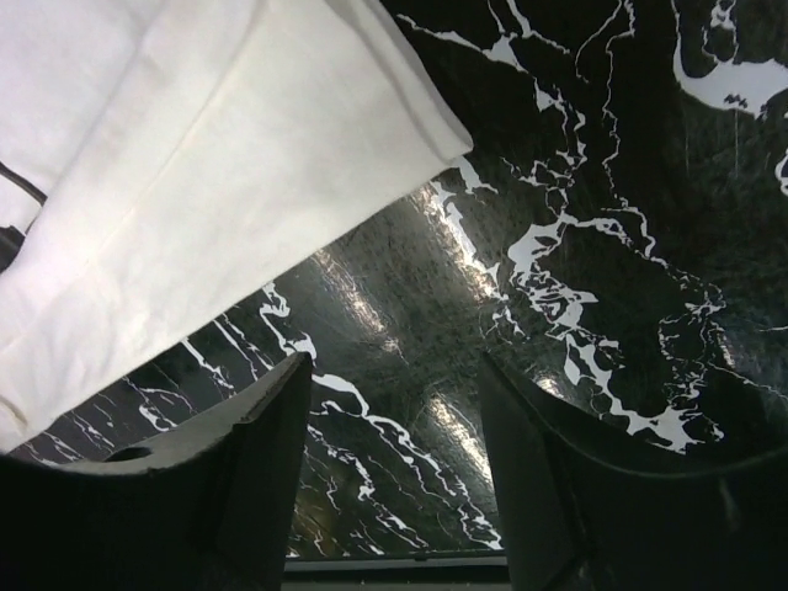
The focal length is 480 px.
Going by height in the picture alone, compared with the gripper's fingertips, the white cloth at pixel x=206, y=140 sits higher.
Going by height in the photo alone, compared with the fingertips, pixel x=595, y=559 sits lower.
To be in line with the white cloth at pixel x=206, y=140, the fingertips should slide 78 mm left.
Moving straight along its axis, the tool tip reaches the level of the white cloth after 99 mm.
